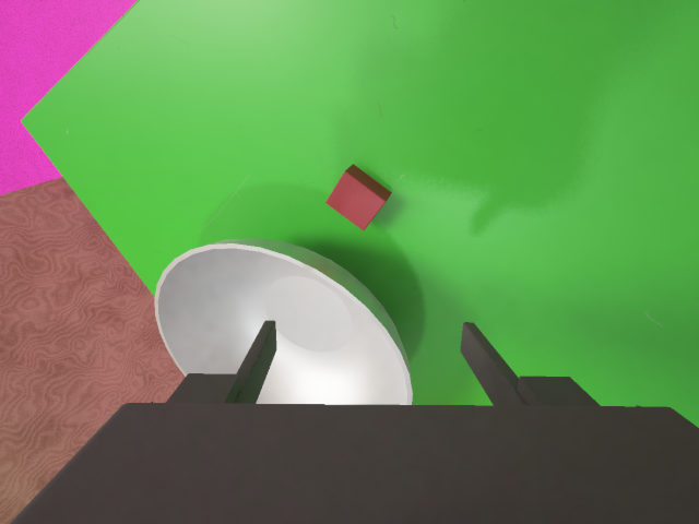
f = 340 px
(1) Any idea how far the bowl at <307, 316> is from the surface at <554, 63>?
Solution: 22.3 centimeters
(2) Any idea how far the block at <357, 197> is from the surface at <628, 263>?
Solution: 15.2 centimeters
(3) Any idea how far the surface at <34, 25> is from the surface at <487, 165>?
Solution: 144.6 centimeters
